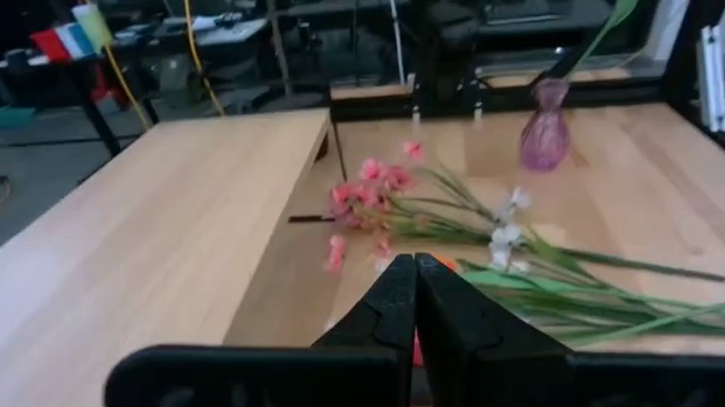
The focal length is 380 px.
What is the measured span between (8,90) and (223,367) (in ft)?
17.292

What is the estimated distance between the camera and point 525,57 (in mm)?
889

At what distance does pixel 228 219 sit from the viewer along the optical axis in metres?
0.244

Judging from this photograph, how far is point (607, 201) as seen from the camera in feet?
1.433

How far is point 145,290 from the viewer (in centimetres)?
19.9

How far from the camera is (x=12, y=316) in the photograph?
0.639ft

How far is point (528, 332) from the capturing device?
0.062 m

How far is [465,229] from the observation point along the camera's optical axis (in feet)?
1.353

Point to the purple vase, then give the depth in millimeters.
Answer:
[545, 126], 473 millimeters

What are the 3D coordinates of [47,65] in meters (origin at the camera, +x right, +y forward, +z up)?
(-1.748, 2.098, 0.764)

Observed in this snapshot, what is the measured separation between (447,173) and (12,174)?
11.343ft

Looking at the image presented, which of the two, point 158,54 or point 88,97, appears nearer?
point 158,54

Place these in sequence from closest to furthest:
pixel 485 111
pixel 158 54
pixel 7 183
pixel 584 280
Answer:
pixel 584 280, pixel 485 111, pixel 158 54, pixel 7 183

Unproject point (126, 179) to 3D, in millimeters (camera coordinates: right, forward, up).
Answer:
(-192, 308, 20)

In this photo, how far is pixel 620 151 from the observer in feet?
1.696

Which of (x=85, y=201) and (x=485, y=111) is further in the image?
(x=485, y=111)

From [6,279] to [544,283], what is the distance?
15.08 inches

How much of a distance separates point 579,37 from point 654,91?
0.296 meters
